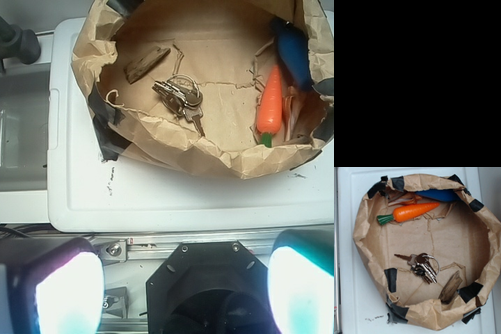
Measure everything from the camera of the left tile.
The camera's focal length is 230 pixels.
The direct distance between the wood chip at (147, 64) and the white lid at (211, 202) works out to 19.9 cm.
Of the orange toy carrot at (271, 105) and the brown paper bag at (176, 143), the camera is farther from the orange toy carrot.
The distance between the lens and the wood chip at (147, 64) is 30.0 cm.
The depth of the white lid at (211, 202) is 28.7 cm.
